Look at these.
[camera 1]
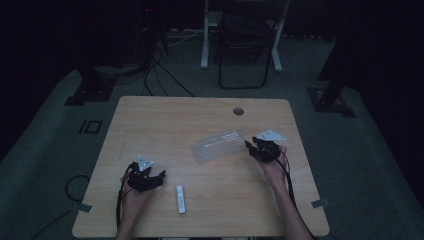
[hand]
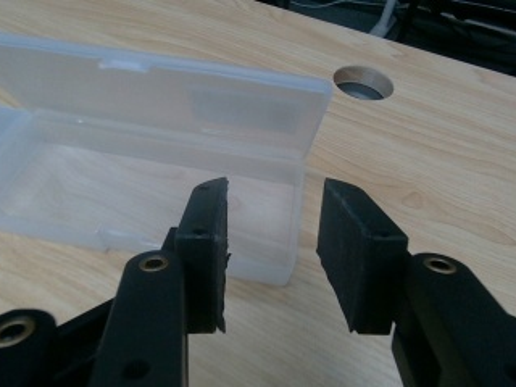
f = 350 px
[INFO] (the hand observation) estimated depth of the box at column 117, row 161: 21.6 cm.
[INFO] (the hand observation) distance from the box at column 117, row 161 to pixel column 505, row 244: 23.4 cm.
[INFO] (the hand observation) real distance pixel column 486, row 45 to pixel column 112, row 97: 207.7 cm.
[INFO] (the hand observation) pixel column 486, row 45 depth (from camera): 174.8 cm.
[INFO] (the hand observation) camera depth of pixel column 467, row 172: 23.9 cm.
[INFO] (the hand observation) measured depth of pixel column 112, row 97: 17.3 cm.
